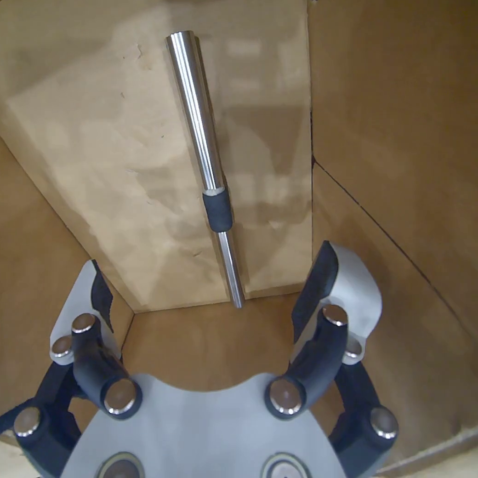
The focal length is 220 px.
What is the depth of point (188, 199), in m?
0.18
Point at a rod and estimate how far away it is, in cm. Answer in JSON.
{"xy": [203, 131], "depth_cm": 14.1}
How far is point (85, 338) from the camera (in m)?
0.08
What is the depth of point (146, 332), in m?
0.26
